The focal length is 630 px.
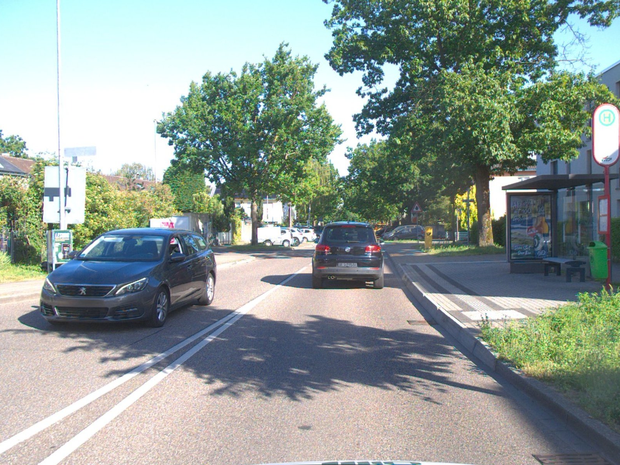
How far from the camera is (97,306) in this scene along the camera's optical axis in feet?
30.8

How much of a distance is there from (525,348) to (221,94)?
37.8 metres

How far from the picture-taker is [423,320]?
36.0 feet

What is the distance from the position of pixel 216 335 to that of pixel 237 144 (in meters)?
31.8

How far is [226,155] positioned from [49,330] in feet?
109

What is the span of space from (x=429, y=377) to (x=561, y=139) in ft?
66.6

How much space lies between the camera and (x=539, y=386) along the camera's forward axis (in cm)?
587

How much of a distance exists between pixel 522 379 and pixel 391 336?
10.0 ft

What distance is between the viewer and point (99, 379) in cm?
651

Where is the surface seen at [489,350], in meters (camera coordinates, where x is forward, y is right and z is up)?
(7.54, 2.19, -1.37)

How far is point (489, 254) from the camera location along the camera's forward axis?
27.2 metres

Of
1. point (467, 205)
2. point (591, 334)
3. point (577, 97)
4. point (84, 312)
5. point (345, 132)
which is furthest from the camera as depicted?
point (467, 205)

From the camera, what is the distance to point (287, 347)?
8233 mm

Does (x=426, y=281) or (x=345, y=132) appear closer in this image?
(x=426, y=281)

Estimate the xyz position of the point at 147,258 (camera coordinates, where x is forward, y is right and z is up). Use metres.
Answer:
(10.47, -2.69, -0.41)

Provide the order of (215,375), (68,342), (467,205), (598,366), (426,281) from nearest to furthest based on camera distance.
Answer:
(598,366) → (215,375) → (68,342) → (426,281) → (467,205)

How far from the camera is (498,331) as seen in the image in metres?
8.00

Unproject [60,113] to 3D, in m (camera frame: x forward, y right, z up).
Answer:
(17.73, -6.94, 3.16)

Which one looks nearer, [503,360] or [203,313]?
[503,360]

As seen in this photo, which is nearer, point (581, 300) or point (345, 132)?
point (581, 300)

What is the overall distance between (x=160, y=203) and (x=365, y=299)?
20631mm

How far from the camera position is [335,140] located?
4371cm

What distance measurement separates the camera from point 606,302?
921 cm
